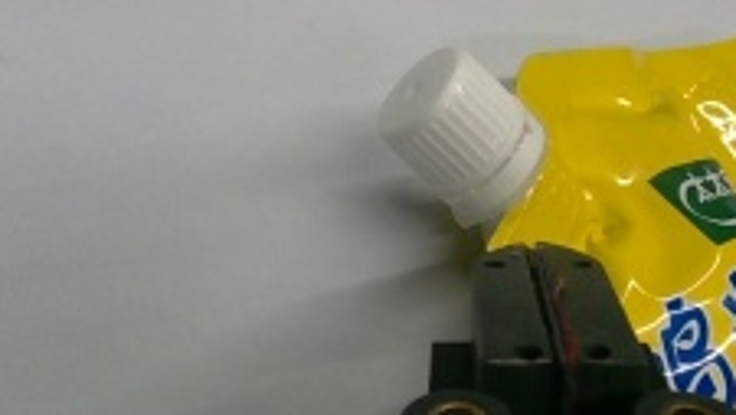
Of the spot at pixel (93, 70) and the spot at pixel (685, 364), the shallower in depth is the spot at pixel (685, 364).
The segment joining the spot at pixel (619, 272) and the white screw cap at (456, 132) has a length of 1.4 inches.
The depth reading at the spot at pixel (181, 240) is 4.5 inches.
